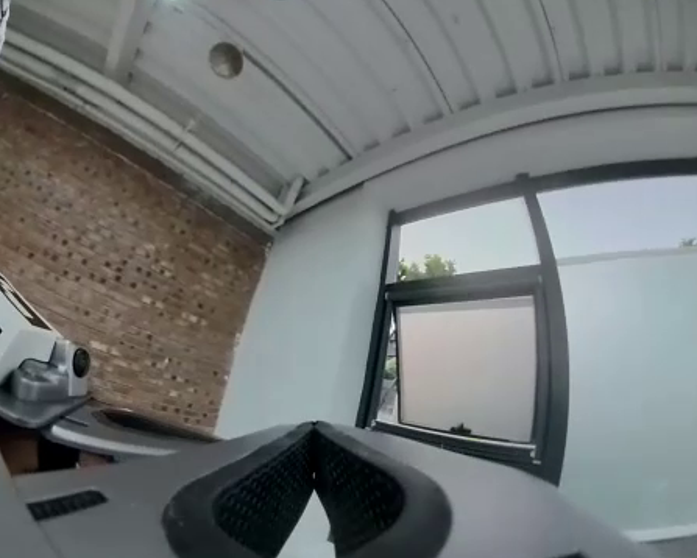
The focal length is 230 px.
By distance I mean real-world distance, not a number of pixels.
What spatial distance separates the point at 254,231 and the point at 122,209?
1.135 meters

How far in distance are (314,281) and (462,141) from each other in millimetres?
1272

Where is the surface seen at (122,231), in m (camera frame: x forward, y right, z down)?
(1.212, -1.546, -0.381)

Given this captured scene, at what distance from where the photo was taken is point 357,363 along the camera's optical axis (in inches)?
48.05

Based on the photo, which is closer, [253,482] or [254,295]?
[253,482]

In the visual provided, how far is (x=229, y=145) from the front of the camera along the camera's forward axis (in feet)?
5.656

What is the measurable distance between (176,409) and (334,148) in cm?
226.2

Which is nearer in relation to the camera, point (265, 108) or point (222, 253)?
point (265, 108)

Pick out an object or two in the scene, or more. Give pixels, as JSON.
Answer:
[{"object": "window screen", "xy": [468, 367]}]

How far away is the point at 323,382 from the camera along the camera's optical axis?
110.4 centimetres

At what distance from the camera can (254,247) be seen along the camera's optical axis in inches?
82.62

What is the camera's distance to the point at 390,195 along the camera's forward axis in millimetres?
1716

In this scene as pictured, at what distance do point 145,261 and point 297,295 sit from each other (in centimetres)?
113.1

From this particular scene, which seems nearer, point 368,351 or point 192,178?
point 368,351

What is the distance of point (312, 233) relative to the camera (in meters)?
1.877

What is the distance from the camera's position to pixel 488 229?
1358 millimetres

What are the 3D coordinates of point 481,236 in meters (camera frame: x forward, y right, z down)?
(1.372, 0.806, -0.269)

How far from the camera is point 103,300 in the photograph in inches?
41.34
